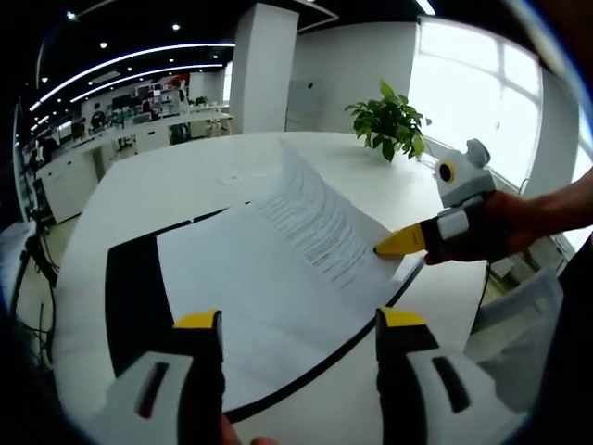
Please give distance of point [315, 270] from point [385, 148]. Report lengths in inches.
27.4 inches or so.
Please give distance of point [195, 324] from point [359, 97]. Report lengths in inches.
117.8 inches or so.
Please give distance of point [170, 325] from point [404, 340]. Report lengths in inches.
8.9 inches or so.
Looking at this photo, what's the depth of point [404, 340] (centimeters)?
Somewhere near 6.4 centimeters.
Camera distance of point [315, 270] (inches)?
Close to 10.1 inches.
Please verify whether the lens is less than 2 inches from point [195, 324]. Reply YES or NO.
NO
